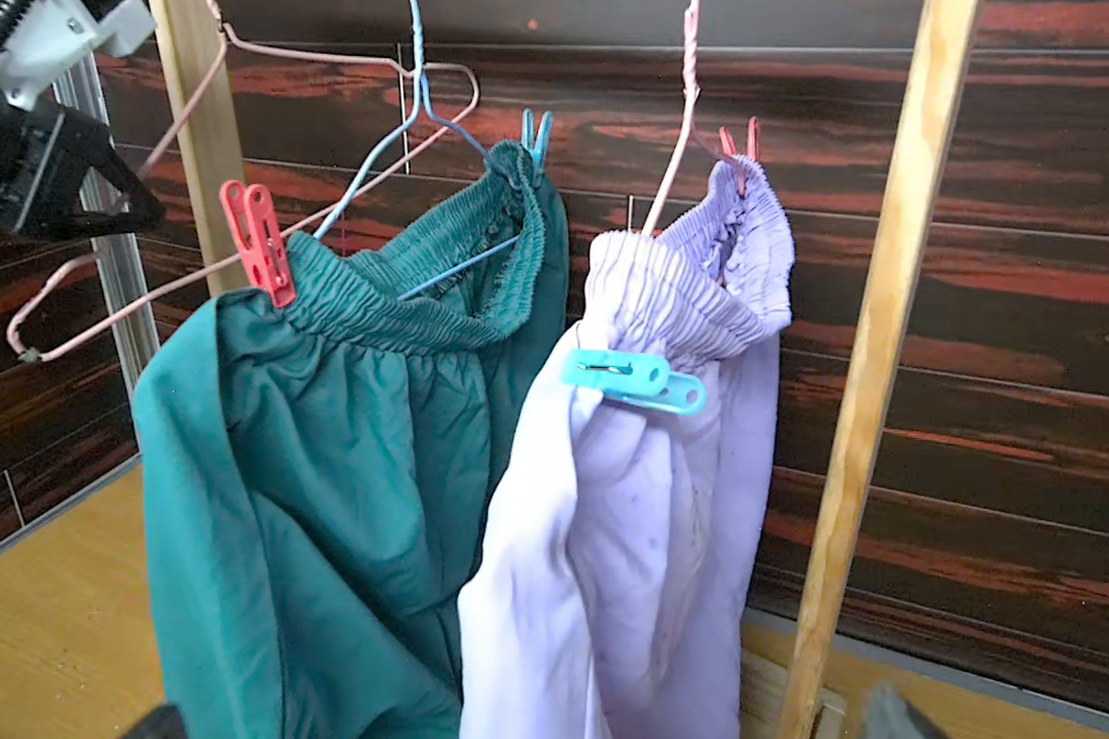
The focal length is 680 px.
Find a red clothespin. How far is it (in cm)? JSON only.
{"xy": [249, 204], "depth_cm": 29.9}
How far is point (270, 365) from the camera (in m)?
0.330
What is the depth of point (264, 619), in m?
0.315
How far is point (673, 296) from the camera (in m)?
0.270
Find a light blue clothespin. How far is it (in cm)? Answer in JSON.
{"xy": [642, 382], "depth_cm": 21.9}
